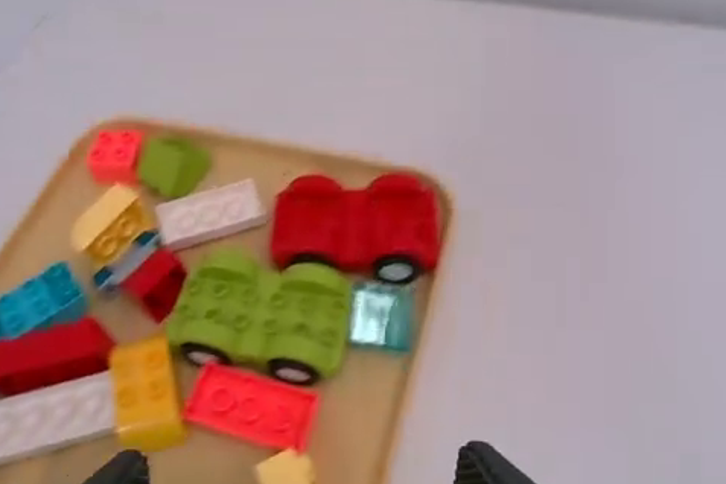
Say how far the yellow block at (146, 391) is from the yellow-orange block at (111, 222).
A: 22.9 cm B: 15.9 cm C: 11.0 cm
C

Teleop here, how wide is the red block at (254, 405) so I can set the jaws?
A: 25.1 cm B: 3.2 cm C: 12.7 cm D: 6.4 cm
B

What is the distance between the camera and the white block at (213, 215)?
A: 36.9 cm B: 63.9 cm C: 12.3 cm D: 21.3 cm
A

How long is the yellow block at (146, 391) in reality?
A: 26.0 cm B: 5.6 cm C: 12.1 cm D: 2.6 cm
B

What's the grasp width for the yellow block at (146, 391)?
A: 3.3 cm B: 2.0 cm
A

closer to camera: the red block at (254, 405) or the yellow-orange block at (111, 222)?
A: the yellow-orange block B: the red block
B

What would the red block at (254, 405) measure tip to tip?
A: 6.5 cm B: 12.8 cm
A

